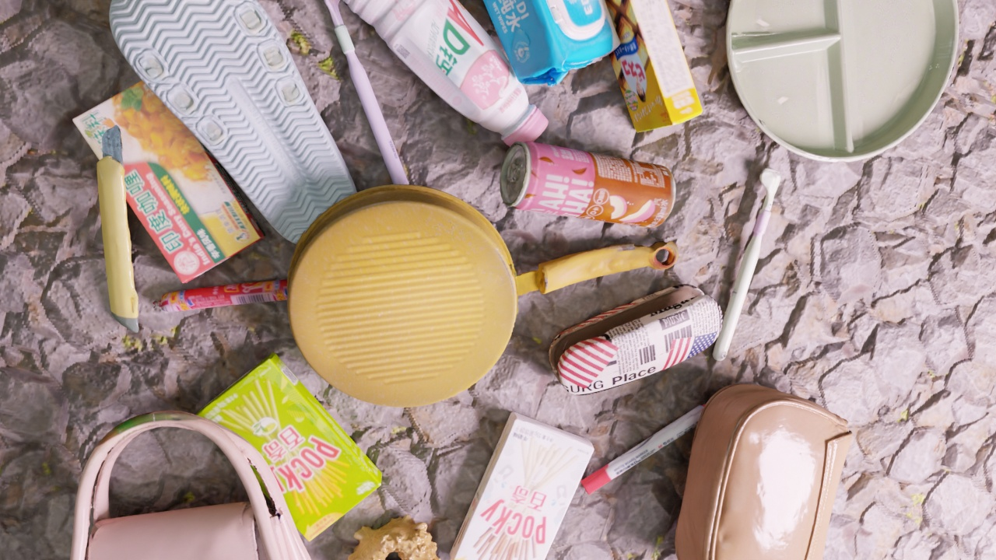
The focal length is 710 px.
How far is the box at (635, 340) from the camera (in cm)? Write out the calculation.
Edge pixels: (553, 371), (719, 306)
Physical size ≈ 16.3 cm
Apparent size = √((719 − 553)² + (371 − 306)²) = 178 px
Distance = focal length × physical size / apparent size = 710 × 16.3 / 178 = 65.0 cm
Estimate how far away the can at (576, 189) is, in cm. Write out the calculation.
Edge pixels: (500, 171), (674, 200)
Physical size ≈ 15.2 cm
Apparent size = √((674 − 500)² + (200 − 171)²) = 176 px
Distance = focal length × physical size / apparent size = 710 × 15.2 / 176 = 61.3 cm
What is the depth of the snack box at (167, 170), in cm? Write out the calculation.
Edge pixels: (112, 96), (224, 261)
Physical size ≈ 16.6 cm
Apparent size = √((224 − 112)² + (261 − 96)²) = 199 px
Distance = focal length × physical size / apparent size = 710 × 16.6 / 199 = 59.2 cm
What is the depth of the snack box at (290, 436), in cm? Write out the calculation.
Edge pixels: (235, 382), (347, 513)
Physical size ≈ 15.5 cm
Apparent size = √((347 − 235)² + (513 − 382)²) = 172 px
Distance = focal length × physical size / apparent size = 710 × 15.5 / 172 = 64.0 cm
